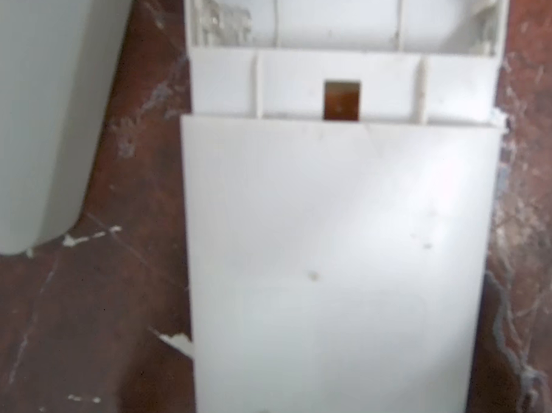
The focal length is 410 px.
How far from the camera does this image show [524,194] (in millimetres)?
80

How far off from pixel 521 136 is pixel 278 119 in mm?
50

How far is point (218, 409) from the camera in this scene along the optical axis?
0.080 meters

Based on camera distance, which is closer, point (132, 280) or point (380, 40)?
point (380, 40)

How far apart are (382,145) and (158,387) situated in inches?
2.95

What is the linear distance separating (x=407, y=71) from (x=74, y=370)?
9.6cm

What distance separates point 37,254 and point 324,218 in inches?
2.61

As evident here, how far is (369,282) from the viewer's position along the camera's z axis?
0.231 ft

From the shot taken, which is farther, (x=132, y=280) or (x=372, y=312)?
(x=132, y=280)

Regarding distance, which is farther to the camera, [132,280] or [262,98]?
[132,280]

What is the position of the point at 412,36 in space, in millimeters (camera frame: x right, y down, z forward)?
(24, -28, 70)

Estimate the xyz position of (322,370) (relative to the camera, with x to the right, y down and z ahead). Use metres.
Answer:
(0.009, 0.028, 0.075)

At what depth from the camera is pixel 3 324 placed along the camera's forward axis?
0.334ft

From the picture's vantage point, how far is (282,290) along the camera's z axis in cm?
7.3

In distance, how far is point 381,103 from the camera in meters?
0.067

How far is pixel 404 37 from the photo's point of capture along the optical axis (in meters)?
0.070

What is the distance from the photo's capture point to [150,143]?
0.283 ft

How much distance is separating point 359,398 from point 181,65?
68 mm

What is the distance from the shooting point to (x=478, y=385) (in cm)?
9.0

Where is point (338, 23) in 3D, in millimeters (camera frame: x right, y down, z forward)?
(11, -30, 72)

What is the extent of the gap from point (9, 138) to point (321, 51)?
0.053 m
